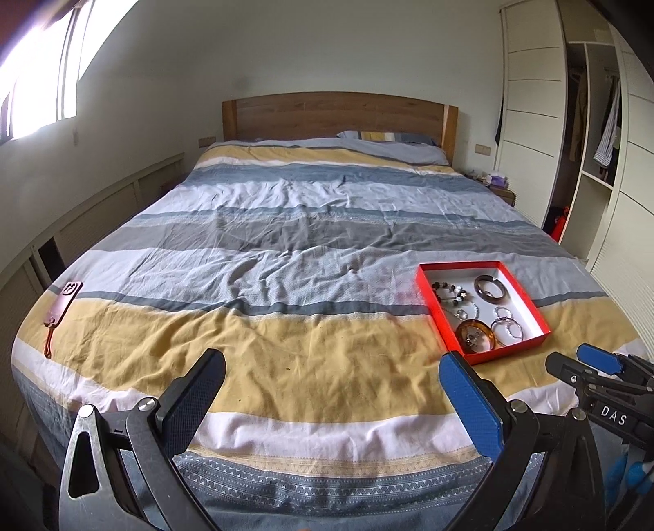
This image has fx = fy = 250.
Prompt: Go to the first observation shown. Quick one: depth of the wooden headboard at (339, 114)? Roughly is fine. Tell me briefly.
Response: Close to 1.6 m.

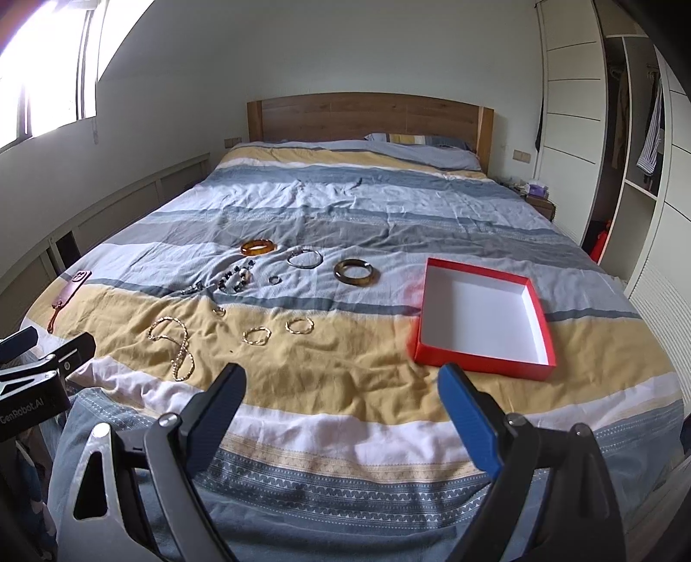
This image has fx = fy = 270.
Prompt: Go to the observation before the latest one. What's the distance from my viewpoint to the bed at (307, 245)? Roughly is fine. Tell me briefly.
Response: The depth is 0.6 m.

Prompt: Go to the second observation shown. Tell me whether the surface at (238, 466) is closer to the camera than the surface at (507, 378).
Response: yep

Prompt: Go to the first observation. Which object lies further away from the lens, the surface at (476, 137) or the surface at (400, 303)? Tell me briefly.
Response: The surface at (476, 137), it's more distant.

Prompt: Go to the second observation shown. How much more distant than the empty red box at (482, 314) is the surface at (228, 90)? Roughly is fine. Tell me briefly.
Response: The surface at (228, 90) is 1.1 m farther back.

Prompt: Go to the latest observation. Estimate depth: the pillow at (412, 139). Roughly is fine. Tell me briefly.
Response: Looks like 1.6 m.

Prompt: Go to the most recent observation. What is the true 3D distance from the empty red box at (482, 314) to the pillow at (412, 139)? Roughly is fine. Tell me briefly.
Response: Around 1.6 m, point to point.

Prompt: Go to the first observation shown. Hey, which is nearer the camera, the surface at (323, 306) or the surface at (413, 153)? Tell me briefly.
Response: Looks like the surface at (323, 306).

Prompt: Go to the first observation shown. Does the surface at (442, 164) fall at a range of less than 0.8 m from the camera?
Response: nope

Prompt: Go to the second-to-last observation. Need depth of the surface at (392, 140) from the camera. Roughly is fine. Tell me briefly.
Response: Depth: 1.6 m.

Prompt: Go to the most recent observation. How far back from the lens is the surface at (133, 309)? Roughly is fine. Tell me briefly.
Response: Depth: 0.4 m.

